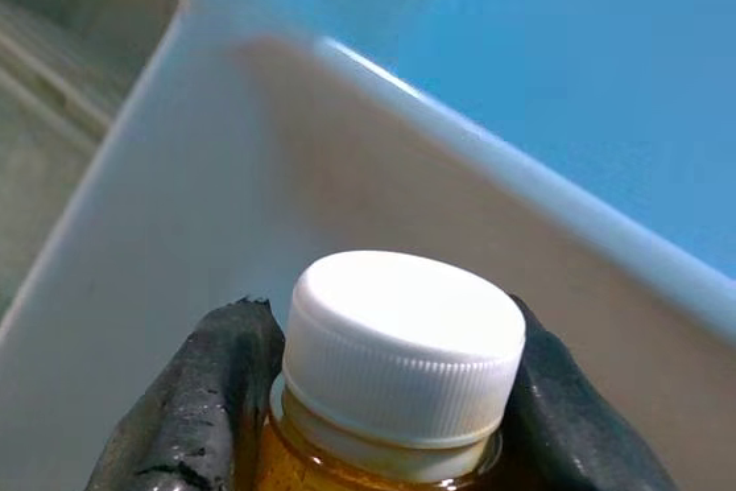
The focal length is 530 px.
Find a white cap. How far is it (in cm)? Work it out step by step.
Location: (404, 326)
Edges: (289, 318), (512, 379)
Size in pixels = sqrt((512 - 289)^2 + (379 - 318)^2) = 231 px
Real size ≈ 2.8 cm
Depth = focal length * real size / size in pixels = 530 * 2.8 / 231 = 6.4 cm
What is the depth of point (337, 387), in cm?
6.1
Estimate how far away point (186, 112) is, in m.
0.164
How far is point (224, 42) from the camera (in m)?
0.156
